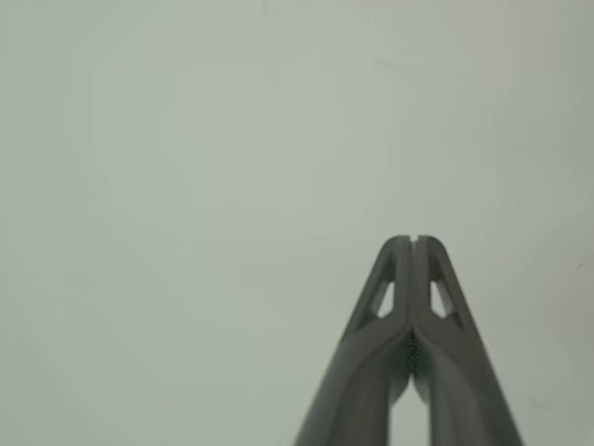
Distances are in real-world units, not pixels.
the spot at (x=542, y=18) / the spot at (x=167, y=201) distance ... 483 mm
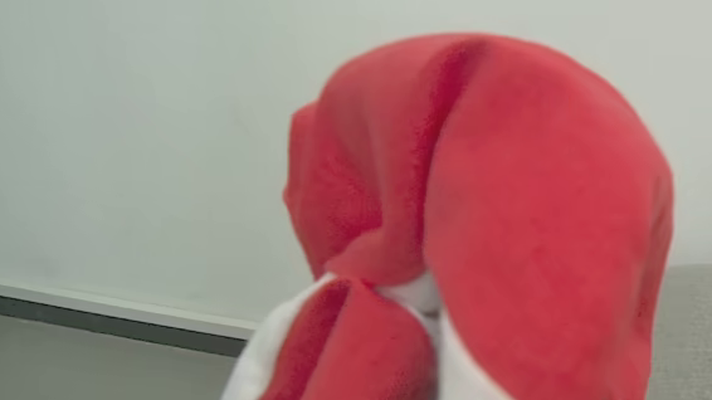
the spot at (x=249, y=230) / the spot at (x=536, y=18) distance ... 451 mm
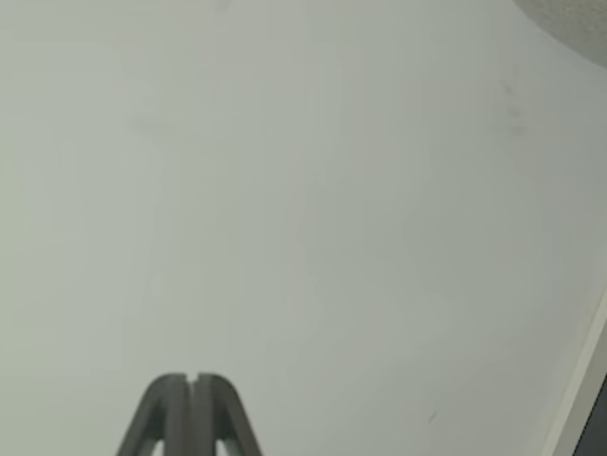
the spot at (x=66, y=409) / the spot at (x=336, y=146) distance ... 323 mm
